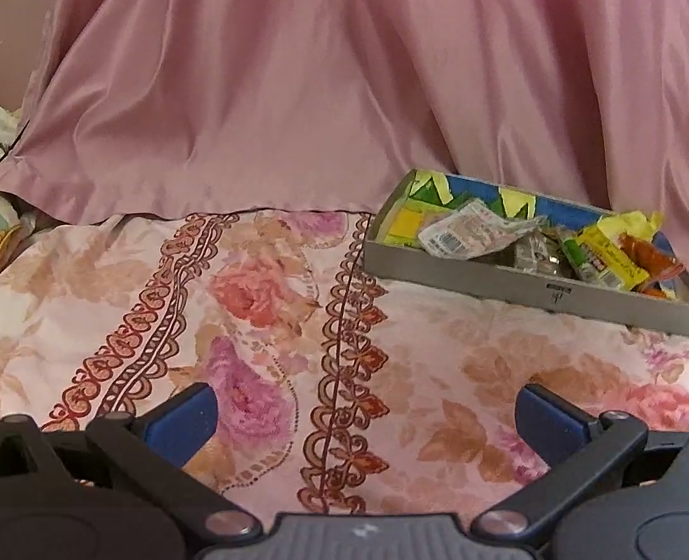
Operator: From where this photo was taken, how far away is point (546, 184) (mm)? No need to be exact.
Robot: ~617 mm
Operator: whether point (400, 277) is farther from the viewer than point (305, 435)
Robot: Yes
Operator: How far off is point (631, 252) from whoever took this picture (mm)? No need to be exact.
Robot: ~443 mm
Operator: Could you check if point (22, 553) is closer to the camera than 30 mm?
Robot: No
